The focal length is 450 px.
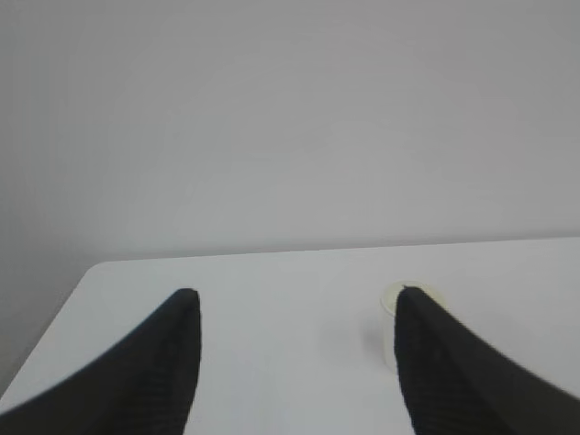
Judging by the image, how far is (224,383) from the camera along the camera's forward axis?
501 mm

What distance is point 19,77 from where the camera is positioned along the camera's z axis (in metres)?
0.60

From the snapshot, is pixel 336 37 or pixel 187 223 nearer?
pixel 336 37

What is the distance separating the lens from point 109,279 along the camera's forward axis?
693 millimetres

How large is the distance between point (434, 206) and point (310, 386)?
1.219ft

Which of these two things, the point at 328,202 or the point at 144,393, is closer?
the point at 144,393

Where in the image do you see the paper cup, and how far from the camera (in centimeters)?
[387, 320], 50.0 centimeters

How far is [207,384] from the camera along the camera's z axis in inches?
19.66

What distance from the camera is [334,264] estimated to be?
0.70m

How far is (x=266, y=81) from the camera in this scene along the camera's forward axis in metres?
0.61

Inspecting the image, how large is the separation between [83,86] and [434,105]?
48.5 centimetres

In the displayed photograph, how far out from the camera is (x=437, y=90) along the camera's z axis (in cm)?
62.6

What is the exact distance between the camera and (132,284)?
2.233 ft

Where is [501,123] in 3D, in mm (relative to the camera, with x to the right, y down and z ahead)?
(306, -136, 655)

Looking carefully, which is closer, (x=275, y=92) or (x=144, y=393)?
(x=144, y=393)

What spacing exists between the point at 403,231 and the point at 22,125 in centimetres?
59.2

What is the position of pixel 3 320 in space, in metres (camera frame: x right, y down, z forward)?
(-0.481, 0.173, 0.770)

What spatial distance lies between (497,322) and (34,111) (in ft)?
2.21
